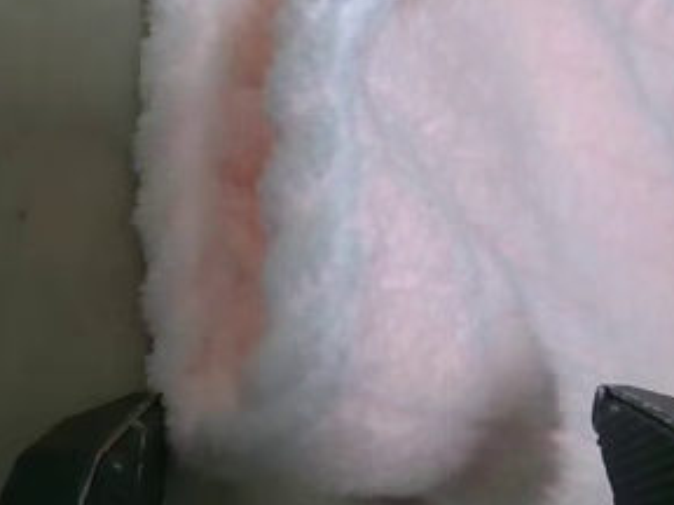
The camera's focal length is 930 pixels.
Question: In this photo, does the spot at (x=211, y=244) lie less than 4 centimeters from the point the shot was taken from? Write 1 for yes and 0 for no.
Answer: 0

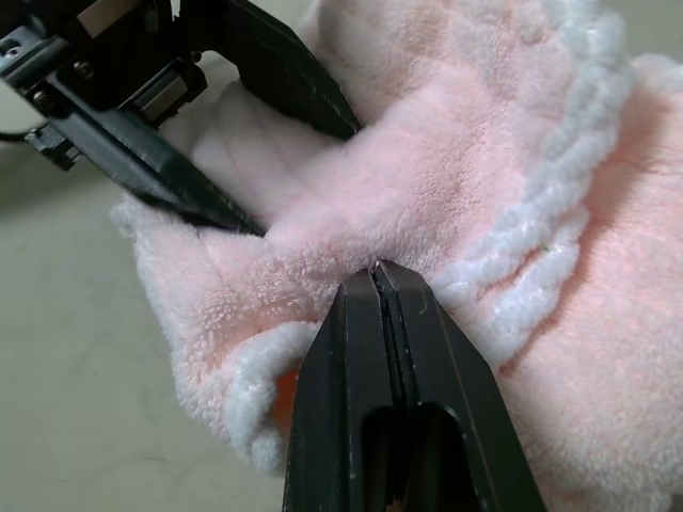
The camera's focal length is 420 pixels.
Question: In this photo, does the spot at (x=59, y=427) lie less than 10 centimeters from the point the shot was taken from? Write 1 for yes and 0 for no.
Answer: 0

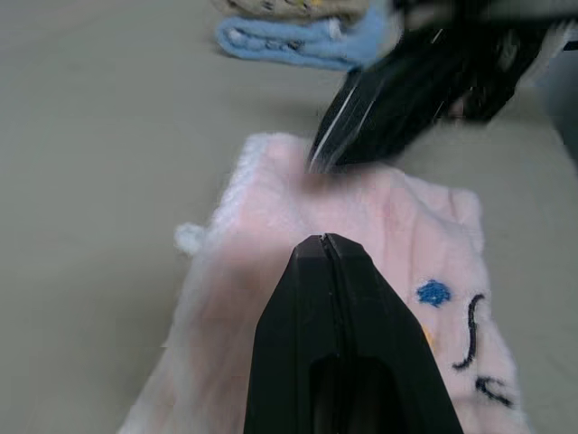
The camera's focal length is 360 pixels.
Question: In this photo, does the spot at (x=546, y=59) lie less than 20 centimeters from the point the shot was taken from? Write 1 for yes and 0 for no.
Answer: 1

